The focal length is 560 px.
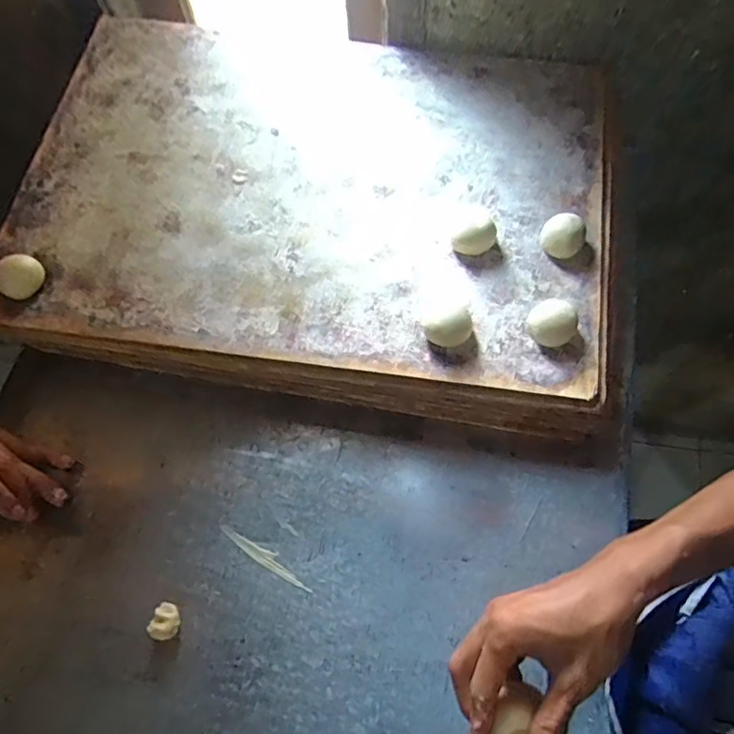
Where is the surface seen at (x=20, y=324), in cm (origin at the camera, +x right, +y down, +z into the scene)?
(-32.6, -3.7, 55.5)

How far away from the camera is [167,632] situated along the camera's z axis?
458 mm

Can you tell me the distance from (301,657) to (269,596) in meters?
0.06

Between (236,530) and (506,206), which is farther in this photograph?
(506,206)

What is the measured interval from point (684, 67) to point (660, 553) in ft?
2.04

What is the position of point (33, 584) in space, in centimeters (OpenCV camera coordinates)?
(-29.7, 19.6, 49.7)

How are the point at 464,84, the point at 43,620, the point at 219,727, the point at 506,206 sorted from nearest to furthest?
the point at 219,727
the point at 43,620
the point at 506,206
the point at 464,84

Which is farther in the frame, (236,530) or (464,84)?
(464,84)

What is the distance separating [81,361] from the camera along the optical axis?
2.012 feet

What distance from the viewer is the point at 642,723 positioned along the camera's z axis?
39.3 centimetres

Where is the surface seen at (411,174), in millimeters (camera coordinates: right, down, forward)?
(49, -200, 611)

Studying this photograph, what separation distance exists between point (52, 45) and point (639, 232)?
0.91 m

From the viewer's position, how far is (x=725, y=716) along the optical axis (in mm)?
333

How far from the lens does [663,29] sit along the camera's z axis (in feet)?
2.13

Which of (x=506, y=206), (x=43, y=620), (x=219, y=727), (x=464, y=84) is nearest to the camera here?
(x=219, y=727)

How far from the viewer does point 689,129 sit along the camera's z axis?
2.475 feet

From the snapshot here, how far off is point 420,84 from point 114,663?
0.67 m

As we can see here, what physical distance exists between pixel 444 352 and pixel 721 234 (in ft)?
2.10

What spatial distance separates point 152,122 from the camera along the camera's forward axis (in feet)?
2.21

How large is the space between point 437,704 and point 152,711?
0.771 feet

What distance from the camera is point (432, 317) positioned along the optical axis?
0.52 metres

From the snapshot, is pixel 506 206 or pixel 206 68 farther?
pixel 206 68

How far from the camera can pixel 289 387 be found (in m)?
0.56
